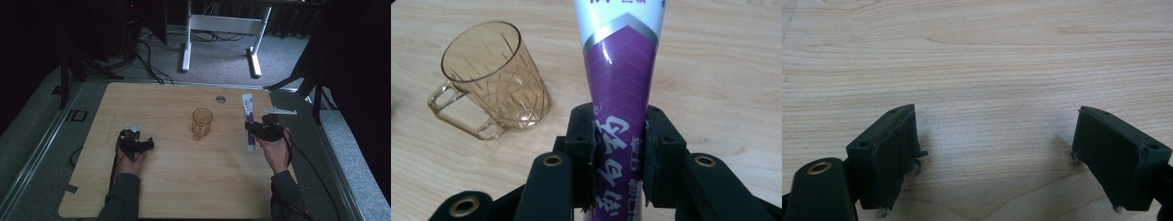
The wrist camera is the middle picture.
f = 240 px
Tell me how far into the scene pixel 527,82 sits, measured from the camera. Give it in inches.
9.3 inches.
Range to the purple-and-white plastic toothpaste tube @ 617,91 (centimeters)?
8.2 centimeters.
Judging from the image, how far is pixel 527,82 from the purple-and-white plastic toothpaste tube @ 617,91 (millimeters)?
170 millimeters.
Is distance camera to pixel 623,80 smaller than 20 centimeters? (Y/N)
Y.
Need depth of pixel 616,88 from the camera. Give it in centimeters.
8.2 centimeters.
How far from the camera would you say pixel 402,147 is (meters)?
0.305 meters.
